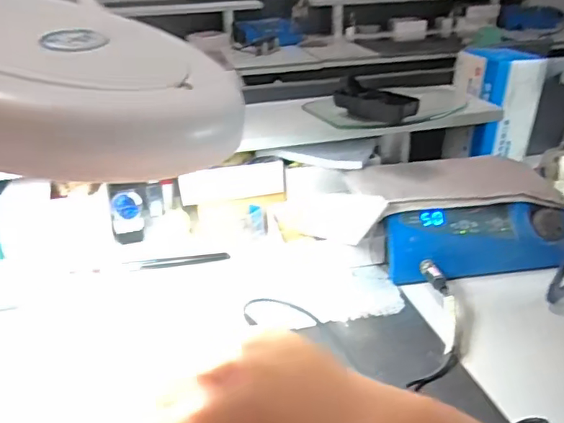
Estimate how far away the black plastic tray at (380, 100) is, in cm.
64.9
